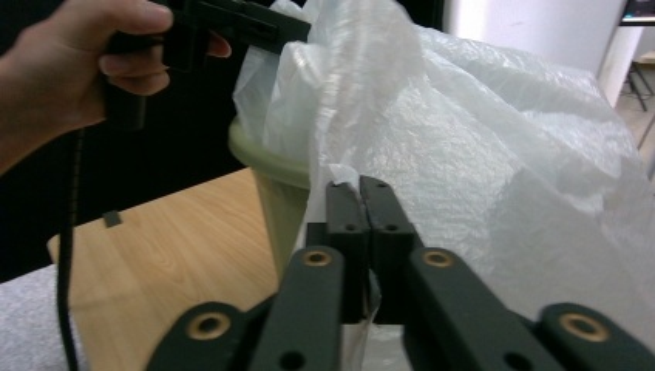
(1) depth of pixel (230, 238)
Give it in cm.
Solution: 44.3 cm
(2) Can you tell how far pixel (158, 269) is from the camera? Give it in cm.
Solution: 39.1 cm
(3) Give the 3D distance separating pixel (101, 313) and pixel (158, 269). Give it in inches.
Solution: 2.8 in
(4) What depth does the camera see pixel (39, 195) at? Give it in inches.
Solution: 40.5 in
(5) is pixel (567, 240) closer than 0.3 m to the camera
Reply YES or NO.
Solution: YES
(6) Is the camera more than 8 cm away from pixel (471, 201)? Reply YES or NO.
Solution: YES
